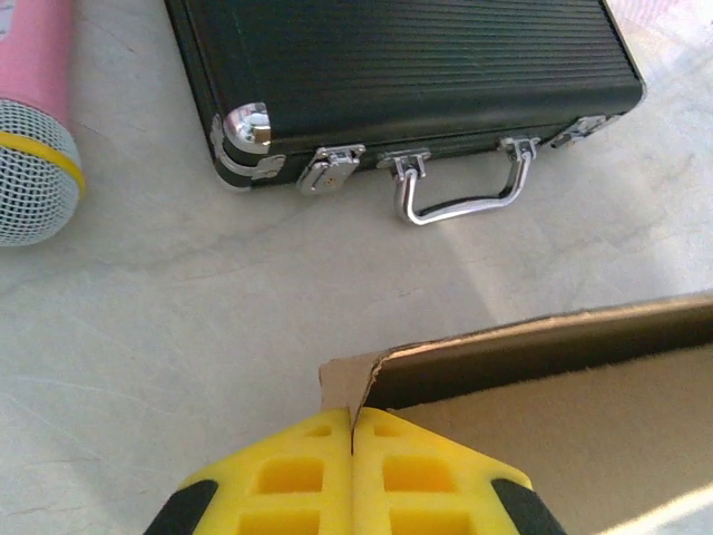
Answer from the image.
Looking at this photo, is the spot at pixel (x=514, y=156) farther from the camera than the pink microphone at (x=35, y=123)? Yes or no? yes
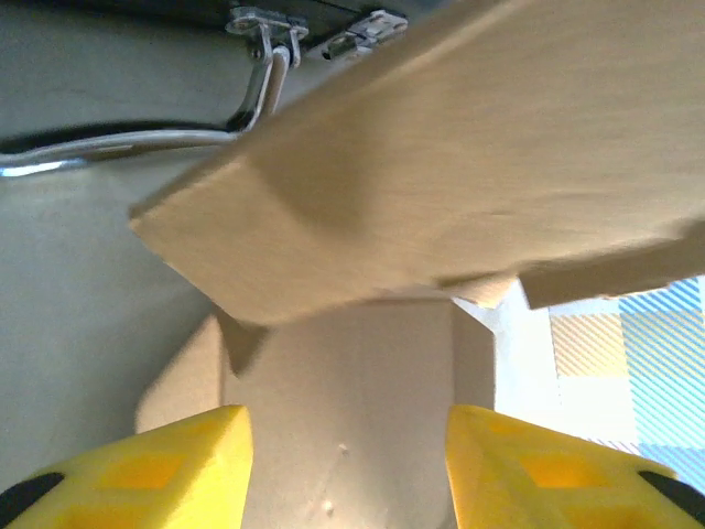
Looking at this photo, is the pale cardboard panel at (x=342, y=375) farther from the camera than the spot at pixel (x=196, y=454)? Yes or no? yes
